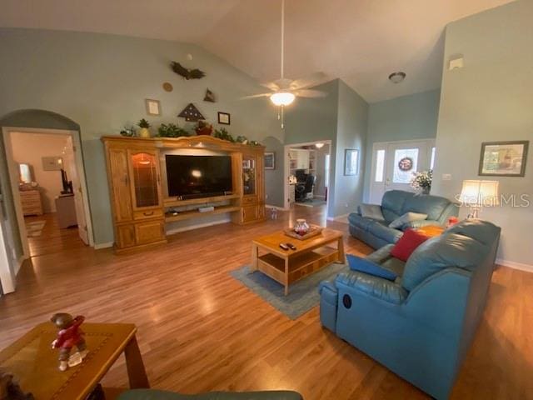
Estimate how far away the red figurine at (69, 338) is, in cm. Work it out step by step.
Edges: (60, 312), (65, 370)
Real size ≈ 28.7 cm
Size in pixels = √((65 − 60)² + (370 − 312)²) = 58 px
Focal length ≈ 230 px
Depth = focal length × real size / size in pixels = 230 × 28.7 / 58 = 113.8 cm
